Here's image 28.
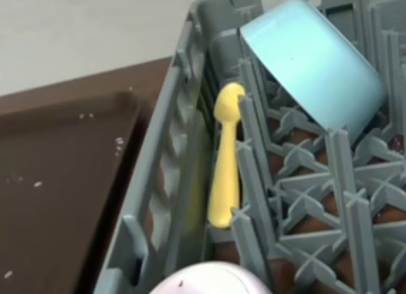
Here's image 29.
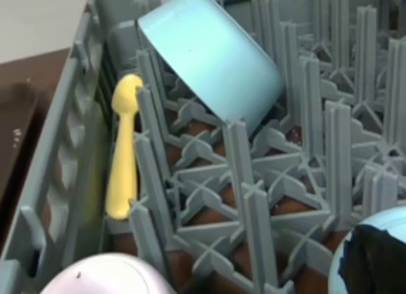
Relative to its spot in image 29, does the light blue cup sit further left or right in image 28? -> right
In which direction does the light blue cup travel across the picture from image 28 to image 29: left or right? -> left
